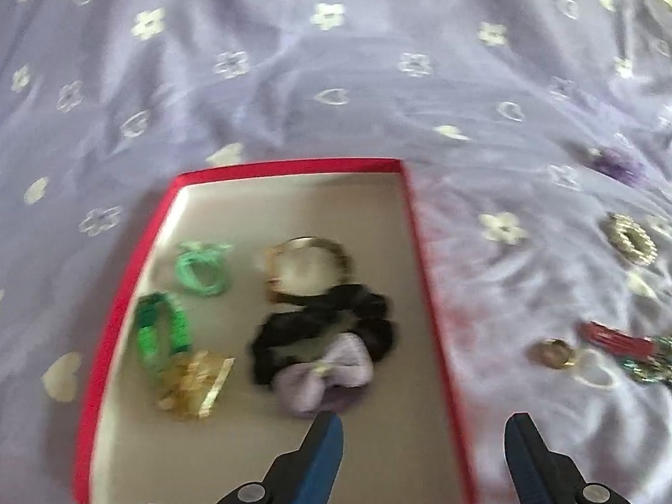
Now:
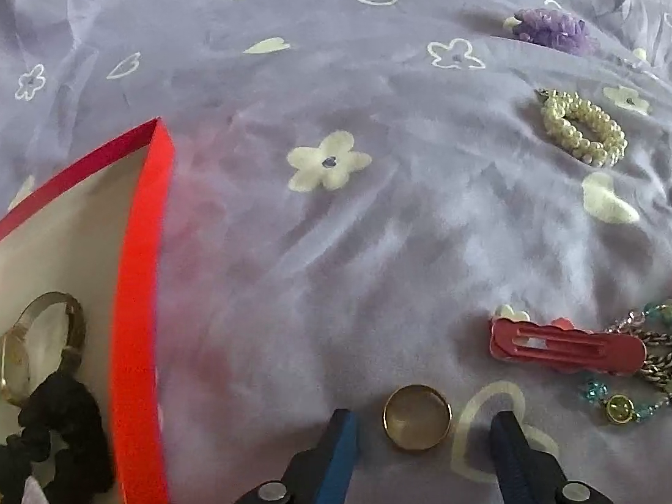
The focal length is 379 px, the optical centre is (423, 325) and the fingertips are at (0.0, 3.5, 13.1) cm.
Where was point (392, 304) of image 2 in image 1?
[543, 306]
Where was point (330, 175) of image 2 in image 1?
[507, 236]
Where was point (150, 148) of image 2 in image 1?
[409, 181]
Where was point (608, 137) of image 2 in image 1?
[645, 249]
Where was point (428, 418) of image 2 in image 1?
[563, 354]
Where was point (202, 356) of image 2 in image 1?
[449, 306]
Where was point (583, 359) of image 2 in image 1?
[625, 347]
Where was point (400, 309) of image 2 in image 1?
[547, 309]
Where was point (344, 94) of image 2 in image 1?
[507, 187]
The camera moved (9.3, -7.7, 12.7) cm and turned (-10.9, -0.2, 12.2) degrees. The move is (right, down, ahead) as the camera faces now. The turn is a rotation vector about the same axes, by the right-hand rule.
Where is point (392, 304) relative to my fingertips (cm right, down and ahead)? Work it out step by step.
Same point in image 1: (543, 306)
Lens distortion: small
Without the rotation = (543, 306) rotated by (10.9, 0.2, -12.2) degrees = (534, 206)
Parallax in x = 534 - 392 = 142 px
Pixels from centre = 534 - 423 = 111 px
Depth = (focal length * move right - pixels from centre * move ahead) / parallax = (379 * 9.3 - 111 * 12.7) / 142 = (3524.7 - 1409.7) / 142 = 2115 / 142 = 14.9 cm
Right of the camera = (x - centre x) * depth / focal length = (392 - 423) * 14.9 / 379 = -1.2 cm
Down from the camera = (y - centre y) * depth / focal length = (304 - 325) * 14.9 / 379 = -0.8 cm
From the fingertips = (right, down, depth) - fingertips = (-1.2, -0.8, 14.9) - (0.0, 3.5, 13.1) = (-1.2, -4.3, 1.8) cm
Between the fingers? no
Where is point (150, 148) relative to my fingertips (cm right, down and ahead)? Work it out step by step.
Same point in image 1: (409, 181)
Lens distortion: too large to triangulate
Estimated depth ~ 13.4 cm
Right of the camera ~ -13.3 cm
Down from the camera ~ -8.6 cm
From the fingertips = (right, down, depth) - fingertips = (-13.3, -8.6, 13.4) - (0.0, 3.5, 13.1) = (-13.3, -12.1, 0.3) cm
Between the fingers? no
